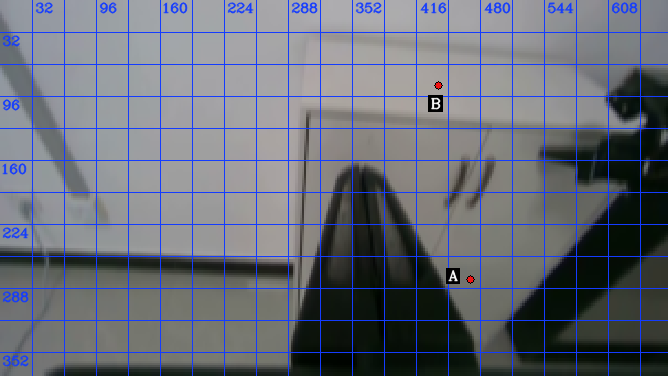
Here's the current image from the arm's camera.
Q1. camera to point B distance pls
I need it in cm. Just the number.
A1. 44.8

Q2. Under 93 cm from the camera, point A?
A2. Yes.

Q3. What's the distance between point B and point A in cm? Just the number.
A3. 34.8

